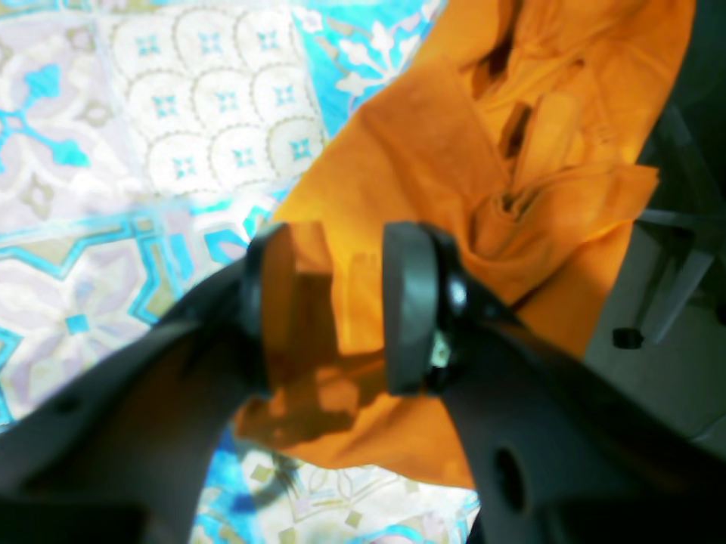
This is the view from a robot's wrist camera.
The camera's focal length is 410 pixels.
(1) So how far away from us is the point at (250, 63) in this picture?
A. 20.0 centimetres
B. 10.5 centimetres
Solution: A.
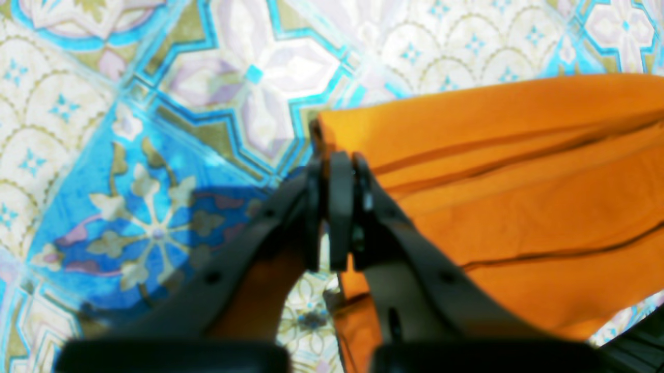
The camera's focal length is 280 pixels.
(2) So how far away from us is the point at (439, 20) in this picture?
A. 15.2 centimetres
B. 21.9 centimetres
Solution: A.
